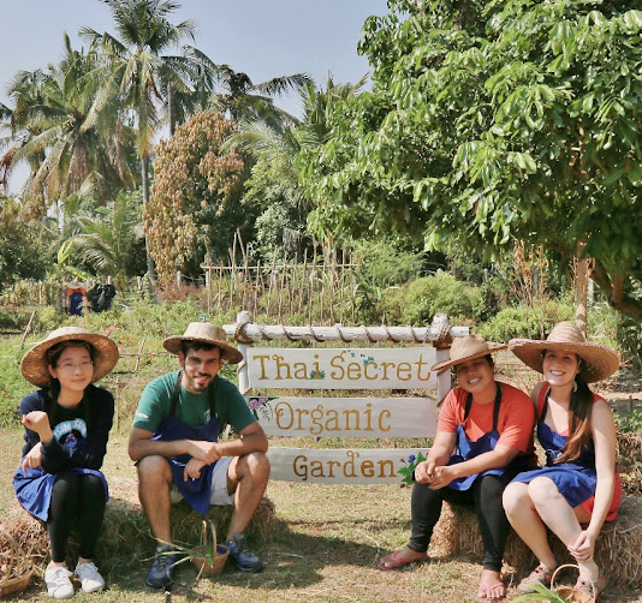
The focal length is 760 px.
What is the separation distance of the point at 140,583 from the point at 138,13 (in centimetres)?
2576

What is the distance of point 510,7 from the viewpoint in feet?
15.4

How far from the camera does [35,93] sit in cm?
3232

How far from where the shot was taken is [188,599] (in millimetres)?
3541

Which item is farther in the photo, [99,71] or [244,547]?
[99,71]

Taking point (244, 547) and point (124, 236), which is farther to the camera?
point (124, 236)

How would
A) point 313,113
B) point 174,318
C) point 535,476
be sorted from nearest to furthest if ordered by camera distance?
point 535,476
point 174,318
point 313,113

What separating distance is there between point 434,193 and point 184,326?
6194 millimetres

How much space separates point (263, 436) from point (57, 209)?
1328 inches

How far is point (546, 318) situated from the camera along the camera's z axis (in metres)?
12.1

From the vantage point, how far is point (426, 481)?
12.6 feet

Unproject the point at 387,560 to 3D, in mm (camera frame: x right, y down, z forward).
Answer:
(350, 1359, 3981)

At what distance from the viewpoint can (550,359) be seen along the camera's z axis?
3698mm

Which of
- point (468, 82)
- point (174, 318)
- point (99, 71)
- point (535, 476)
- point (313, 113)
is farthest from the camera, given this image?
point (99, 71)

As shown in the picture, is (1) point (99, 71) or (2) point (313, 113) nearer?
(2) point (313, 113)

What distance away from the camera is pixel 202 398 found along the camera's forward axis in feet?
13.5

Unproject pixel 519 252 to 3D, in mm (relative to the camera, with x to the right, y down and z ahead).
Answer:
(2662, -651, 10209)

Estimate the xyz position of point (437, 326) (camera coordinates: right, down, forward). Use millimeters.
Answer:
(752, 160, 4942)

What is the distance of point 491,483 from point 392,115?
2.63m

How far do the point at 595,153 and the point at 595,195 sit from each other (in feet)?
1.60

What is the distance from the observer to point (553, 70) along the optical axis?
13.6 feet

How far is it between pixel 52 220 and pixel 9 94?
8587 millimetres

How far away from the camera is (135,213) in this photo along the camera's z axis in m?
27.3
